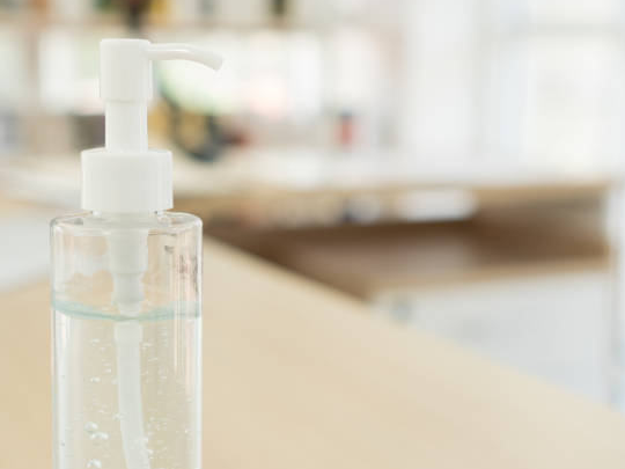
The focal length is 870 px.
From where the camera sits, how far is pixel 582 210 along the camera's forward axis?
1.99 meters

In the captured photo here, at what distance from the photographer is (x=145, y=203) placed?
0.31 meters

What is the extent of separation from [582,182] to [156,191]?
1.68 metres

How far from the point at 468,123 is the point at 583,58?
674 mm

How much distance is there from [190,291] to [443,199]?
11.3 ft

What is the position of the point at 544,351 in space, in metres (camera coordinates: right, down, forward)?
(0.48, 0.24, 1.79)

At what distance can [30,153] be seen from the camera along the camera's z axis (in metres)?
2.72

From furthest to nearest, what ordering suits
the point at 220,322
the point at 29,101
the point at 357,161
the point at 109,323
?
1. the point at 29,101
2. the point at 357,161
3. the point at 220,322
4. the point at 109,323

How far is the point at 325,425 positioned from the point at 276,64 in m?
2.84

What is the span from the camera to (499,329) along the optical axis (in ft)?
5.66

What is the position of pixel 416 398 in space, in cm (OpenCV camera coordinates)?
(6, 9, 48)

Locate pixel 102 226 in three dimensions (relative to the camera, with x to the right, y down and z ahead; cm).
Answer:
(-8, 0, 31)

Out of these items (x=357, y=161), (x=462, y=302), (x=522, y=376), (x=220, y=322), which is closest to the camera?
(x=522, y=376)

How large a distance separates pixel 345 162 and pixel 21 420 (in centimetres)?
166

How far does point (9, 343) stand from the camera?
0.58 m

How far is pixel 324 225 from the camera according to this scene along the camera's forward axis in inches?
82.5

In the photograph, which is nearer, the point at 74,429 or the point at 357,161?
the point at 74,429

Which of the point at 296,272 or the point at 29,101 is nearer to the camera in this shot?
the point at 296,272

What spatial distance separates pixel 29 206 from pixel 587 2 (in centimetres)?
225

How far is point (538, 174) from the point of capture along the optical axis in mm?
1965

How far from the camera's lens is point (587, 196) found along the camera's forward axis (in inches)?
76.1

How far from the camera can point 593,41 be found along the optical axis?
2935mm

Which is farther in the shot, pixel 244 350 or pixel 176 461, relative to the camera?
pixel 244 350
